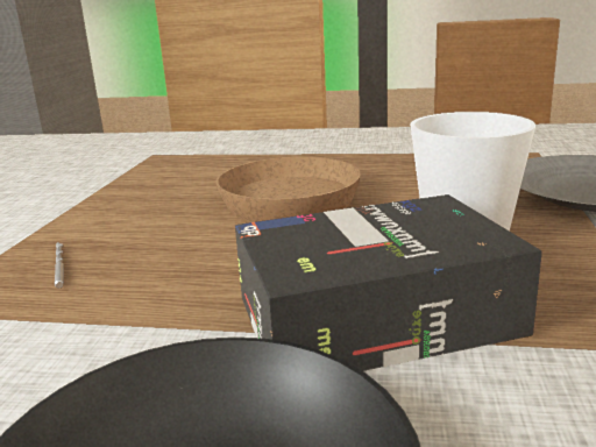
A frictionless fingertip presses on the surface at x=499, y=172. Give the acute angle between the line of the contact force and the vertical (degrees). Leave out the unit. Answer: 82
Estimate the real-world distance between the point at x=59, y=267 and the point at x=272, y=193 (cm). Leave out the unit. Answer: 22
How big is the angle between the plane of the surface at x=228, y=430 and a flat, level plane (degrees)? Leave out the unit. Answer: 27
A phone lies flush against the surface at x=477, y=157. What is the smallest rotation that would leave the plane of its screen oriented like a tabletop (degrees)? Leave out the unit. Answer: 82
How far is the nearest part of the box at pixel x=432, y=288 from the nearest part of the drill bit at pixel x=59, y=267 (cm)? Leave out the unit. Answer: 14
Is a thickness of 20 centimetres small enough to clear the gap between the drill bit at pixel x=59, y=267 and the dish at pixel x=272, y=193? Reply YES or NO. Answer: NO
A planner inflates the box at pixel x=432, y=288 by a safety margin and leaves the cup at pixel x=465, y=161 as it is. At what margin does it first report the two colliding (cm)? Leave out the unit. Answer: 1
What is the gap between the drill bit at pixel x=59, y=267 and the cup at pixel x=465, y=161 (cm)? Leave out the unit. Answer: 27
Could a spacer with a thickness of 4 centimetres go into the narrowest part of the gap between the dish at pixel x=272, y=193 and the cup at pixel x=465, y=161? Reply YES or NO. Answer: YES
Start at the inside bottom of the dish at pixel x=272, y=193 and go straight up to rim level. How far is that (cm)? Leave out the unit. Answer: 2
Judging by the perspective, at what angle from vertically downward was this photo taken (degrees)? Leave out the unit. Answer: 69
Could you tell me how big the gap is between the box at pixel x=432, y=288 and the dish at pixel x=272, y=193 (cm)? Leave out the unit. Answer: 11
